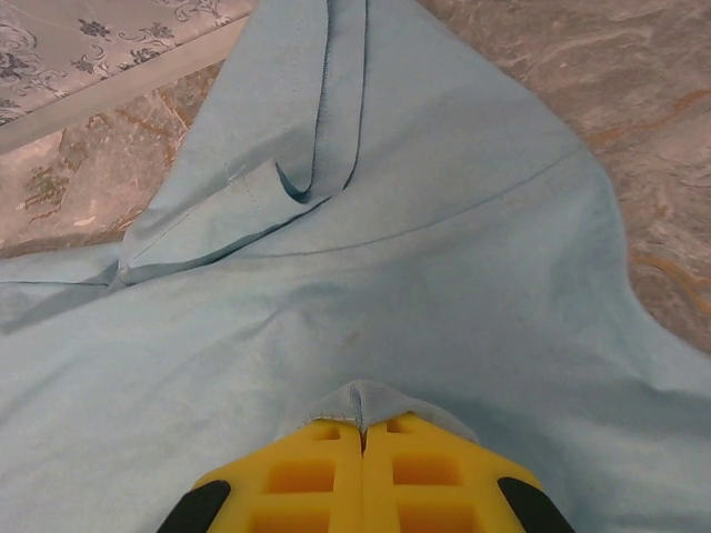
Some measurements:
the folded sleeve at pixel (300, 167) vs pixel (437, 470) depth delta: 4.9 inches
sensor-to-pixel (684, 263) distance: 6.0 inches
estimated depth of pixel (93, 43): 8.9 inches
closer to viewer pixel (188, 373) vs pixel (611, 83): Pixel (611, 83)
lens-to-pixel (663, 205) distance: 6.1 inches
pixel (403, 74) camera range: 7.3 inches
